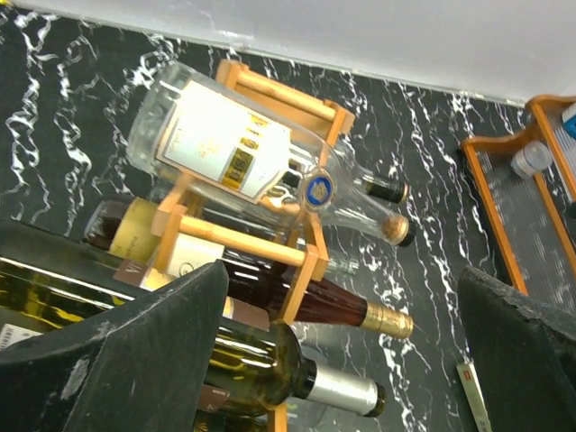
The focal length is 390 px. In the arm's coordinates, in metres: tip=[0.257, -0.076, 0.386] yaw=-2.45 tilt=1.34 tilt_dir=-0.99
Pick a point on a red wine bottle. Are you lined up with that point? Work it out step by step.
Red wine bottle: at (117, 232)
Going straight down, the gripper lands at: (258, 325)
Gap right in the image ≈ -0.104 m
Gap up in the image ≈ 0.073 m
Image right, in the arm's axes = (cos(yaw), sin(yaw)) = (cos(-2.45), sin(-2.45)) = (-0.770, -0.638)
Image up, in the arm's axes = (-sin(yaw), cos(yaw)) = (0.638, -0.770)
Move = gap right × image right + gap up × image up = -0.104 × (-0.770, -0.638) + 0.073 × (0.638, -0.770) = (0.127, 0.010) m
New position = tip + move = (0.257, -0.076) + (0.127, 0.010) = (0.384, -0.066) m
Length of the move = √(0.127² + 0.010²) = 0.127 m
Lined up (within 0.02 m)? 0.127 ≥ 0.02, so no
